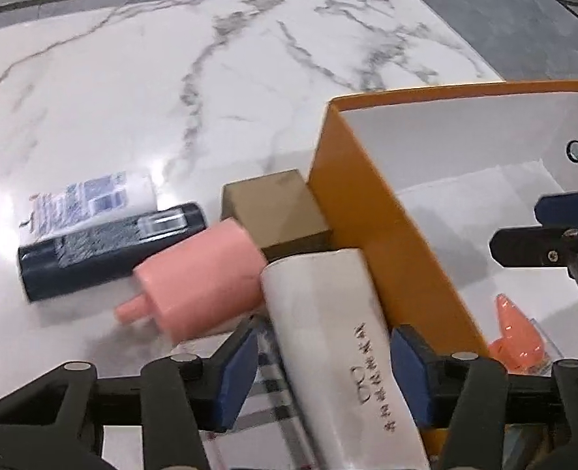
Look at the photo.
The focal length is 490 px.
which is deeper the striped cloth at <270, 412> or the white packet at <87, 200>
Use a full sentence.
As for the striped cloth at <270, 412> and the white packet at <87, 200>, the farther away is the white packet.
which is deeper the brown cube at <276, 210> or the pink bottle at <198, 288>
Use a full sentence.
As for the brown cube at <276, 210> and the pink bottle at <198, 288>, the farther away is the brown cube.
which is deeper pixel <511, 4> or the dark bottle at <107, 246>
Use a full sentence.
As for pixel <511, 4> and the dark bottle at <107, 246>, the farther away is pixel <511, 4>.
